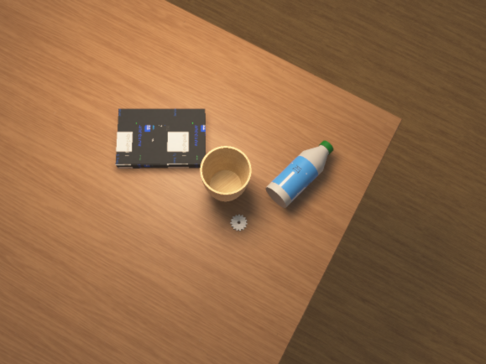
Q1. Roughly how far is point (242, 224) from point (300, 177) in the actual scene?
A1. 15.1 centimeters

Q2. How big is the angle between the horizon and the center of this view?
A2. 72°

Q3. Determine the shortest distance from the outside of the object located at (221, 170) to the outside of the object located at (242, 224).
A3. 3.1 centimeters

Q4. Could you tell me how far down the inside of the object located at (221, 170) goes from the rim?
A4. 9.6 centimeters

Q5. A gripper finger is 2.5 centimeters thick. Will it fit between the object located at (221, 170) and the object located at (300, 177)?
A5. Yes

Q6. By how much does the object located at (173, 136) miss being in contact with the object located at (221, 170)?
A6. 1.7 centimeters

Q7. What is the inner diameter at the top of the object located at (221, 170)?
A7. 9.1 centimeters

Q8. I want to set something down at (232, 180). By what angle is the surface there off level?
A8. 0°

